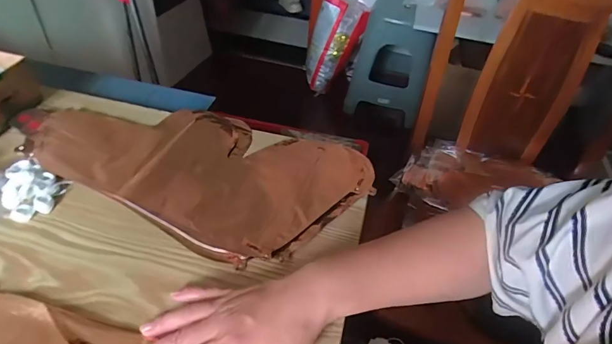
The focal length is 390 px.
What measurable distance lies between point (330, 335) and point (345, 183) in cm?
19.9

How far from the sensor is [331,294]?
32.2 centimetres

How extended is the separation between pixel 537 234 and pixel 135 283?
36.8 centimetres

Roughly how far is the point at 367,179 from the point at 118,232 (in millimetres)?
310

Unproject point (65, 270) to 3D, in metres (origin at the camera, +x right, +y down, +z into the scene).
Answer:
(-0.244, 0.100, 0.394)

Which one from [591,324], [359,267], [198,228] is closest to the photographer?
[591,324]

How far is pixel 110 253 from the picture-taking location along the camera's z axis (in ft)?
1.357

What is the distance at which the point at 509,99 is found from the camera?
94.7 cm

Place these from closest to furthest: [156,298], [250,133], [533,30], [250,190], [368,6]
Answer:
[156,298]
[250,190]
[250,133]
[533,30]
[368,6]

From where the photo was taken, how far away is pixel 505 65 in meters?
0.877

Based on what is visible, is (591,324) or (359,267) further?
(359,267)

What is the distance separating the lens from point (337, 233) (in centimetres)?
45.1

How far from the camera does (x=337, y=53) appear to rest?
90.65 inches

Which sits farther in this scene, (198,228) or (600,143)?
(600,143)

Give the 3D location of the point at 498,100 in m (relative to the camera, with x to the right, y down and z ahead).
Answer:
(0.465, -0.172, 0.941)

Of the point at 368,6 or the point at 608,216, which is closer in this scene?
the point at 608,216

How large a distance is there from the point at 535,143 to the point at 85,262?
97.2cm

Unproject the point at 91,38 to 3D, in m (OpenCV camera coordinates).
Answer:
(-0.656, -0.409, 1.190)

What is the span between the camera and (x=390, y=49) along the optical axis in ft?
7.611

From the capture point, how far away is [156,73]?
4.485 feet

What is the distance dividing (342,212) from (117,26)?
1066mm

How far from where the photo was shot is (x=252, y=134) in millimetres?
580

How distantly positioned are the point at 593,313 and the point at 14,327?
0.459m
